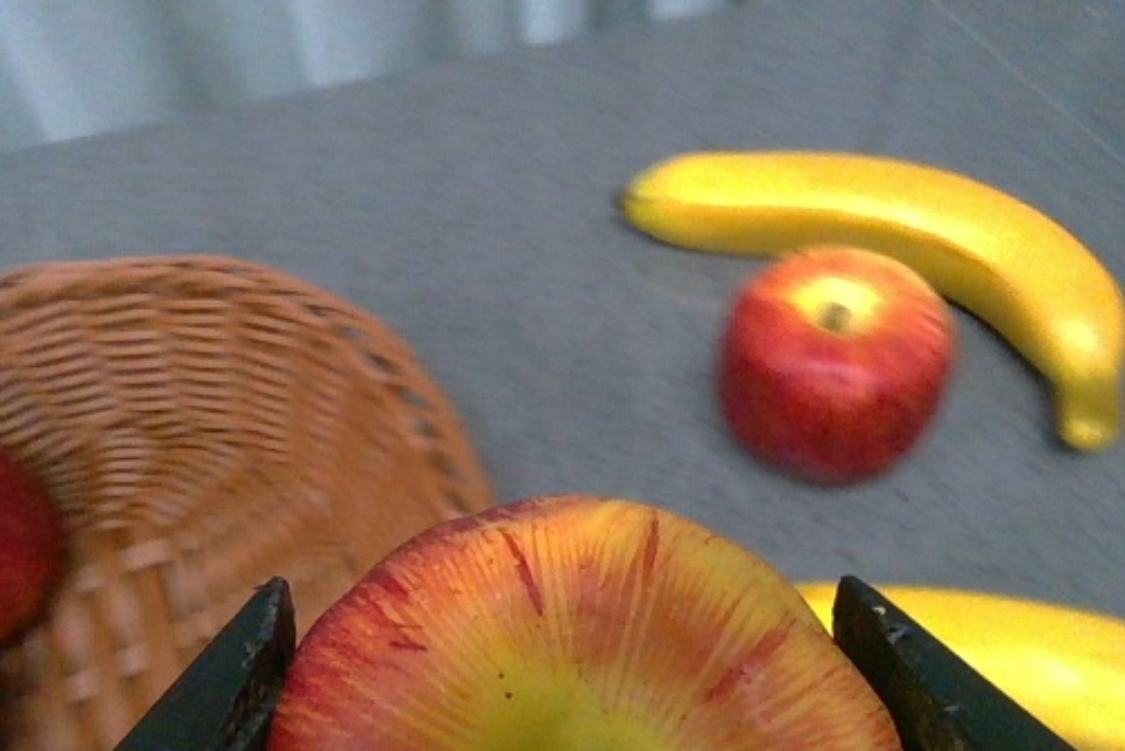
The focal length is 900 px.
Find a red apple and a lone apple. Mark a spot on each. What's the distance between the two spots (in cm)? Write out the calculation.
Red apple: pixel (590, 734), depth ~ 7.6 cm
Lone apple: pixel (837, 357), depth ~ 25.6 cm
Difference in the image plane ~ 10.5 cm
Depth difference = 25.6 - 7.6 = 18.0 cm
Distance = sqrt(difference in the image plane**2 + depth difference**2) = sqrt(10.5**2 + 18.0**2) = 20.8 cm
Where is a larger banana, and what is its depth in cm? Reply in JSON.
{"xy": [1049, 689], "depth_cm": 21.6}
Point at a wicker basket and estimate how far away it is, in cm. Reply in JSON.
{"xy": [200, 373], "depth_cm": 29.6}
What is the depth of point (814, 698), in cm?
7.6
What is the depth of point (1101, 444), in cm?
29.8
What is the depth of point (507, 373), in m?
0.339
